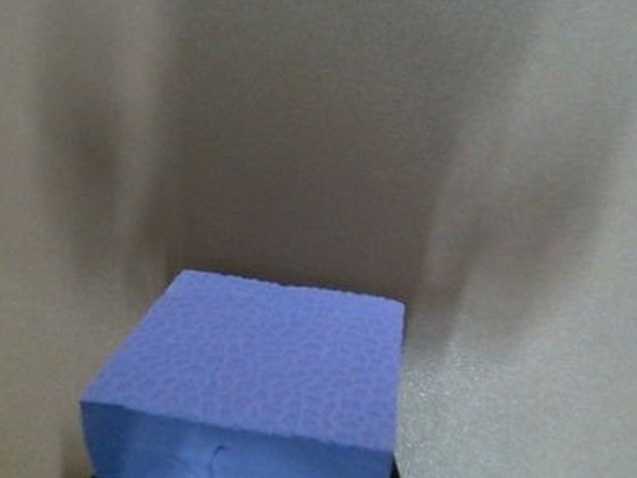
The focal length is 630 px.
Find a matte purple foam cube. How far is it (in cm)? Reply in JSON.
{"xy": [249, 420], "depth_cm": 11.6}
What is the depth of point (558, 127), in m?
0.145
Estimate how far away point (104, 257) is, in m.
0.178
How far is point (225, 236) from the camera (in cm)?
16.9
